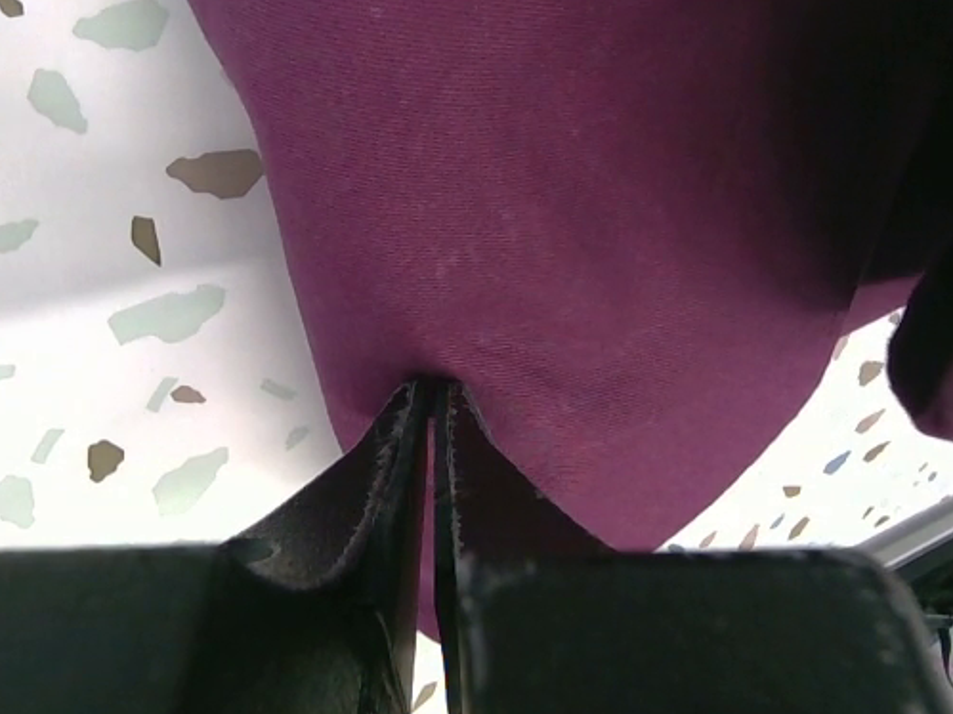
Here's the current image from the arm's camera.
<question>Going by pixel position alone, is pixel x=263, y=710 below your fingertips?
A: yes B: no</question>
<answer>A</answer>
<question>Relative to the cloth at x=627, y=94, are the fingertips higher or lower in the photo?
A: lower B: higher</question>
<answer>A</answer>
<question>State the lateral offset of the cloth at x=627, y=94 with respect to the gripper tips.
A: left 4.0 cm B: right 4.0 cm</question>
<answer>B</answer>
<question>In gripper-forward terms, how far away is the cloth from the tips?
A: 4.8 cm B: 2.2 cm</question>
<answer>A</answer>
